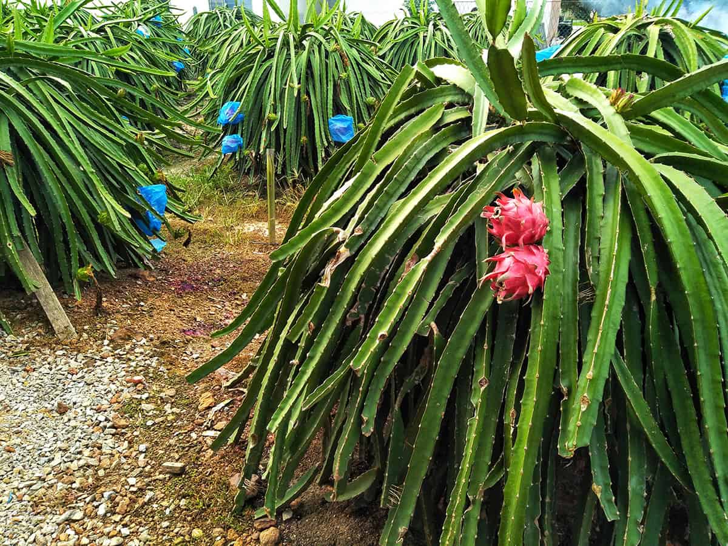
**When you look at this picture and think about how far things are from the camera, which would you say is nearer, pixel (x=87, y=390) or the pink dragon fruit @ (x=516, y=219)?**
The pink dragon fruit @ (x=516, y=219) is in front.

**Please determine how far apart the ripe dragon fruit on stem @ (x=518, y=272) and the pink dragon fruit @ (x=516, y=219) are. [m]**
Around 0.11 metres, point to point.

**distance camera the ripe dragon fruit on stem @ (x=518, y=272)
[m]**
Maybe 1.52 metres.

**How far does pixel (x=502, y=400) lie from the point of view of this shot (m)?**
About 1.58 metres.

